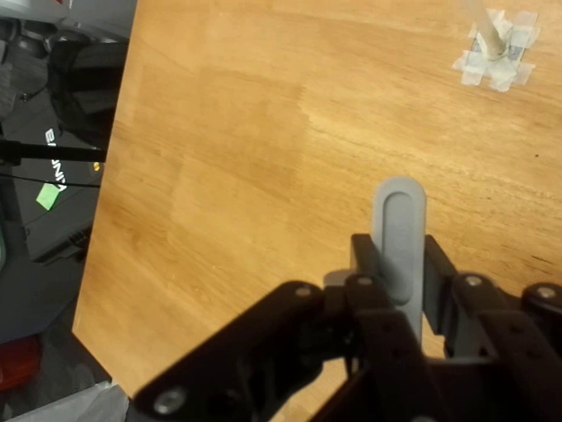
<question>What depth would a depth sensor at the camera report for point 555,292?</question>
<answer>about 11.3 cm</answer>
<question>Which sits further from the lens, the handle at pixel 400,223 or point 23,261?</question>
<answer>point 23,261</answer>
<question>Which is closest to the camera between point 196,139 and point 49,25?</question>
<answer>point 196,139</answer>
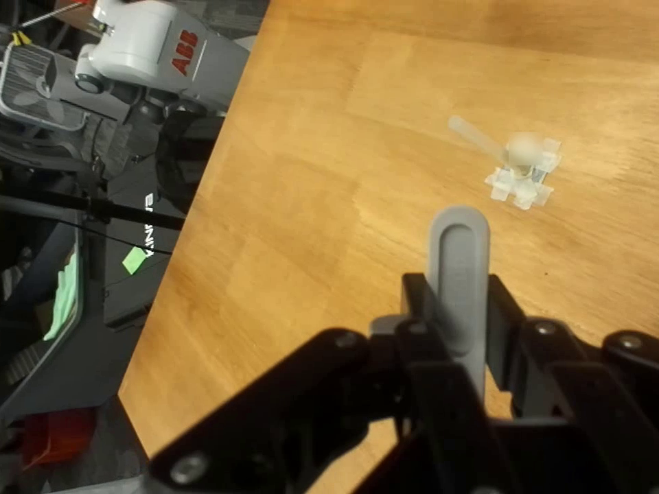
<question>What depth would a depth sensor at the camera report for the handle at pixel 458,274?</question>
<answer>about 15.4 cm</answer>
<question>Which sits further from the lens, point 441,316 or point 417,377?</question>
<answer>point 441,316</answer>
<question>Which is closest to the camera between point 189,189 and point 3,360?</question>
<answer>point 189,189</answer>
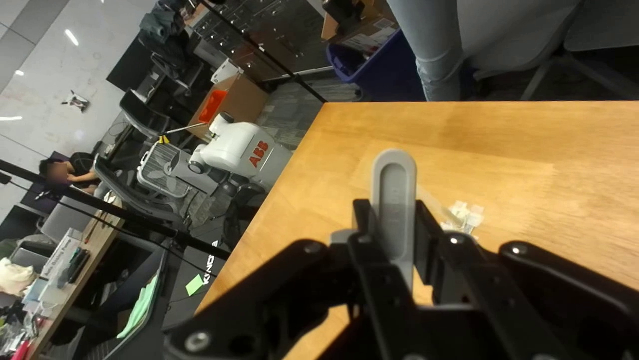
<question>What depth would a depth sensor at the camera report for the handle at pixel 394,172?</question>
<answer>about 15.8 cm</answer>
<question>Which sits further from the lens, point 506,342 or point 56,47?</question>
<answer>point 56,47</answer>
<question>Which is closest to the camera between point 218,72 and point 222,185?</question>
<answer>point 222,185</answer>
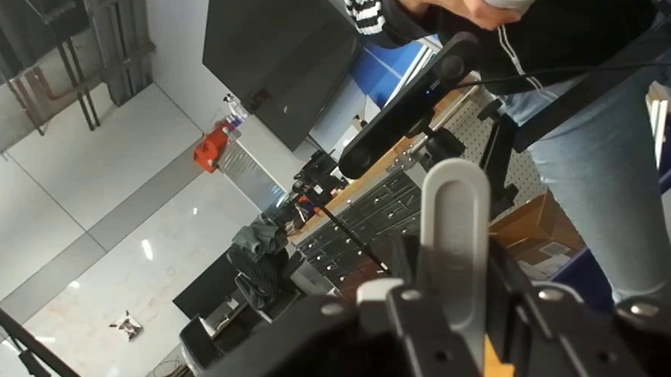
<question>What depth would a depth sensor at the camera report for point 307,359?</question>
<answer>about 10.5 cm</answer>
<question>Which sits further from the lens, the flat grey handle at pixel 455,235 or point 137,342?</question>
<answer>point 137,342</answer>
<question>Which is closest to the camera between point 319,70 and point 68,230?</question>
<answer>point 319,70</answer>
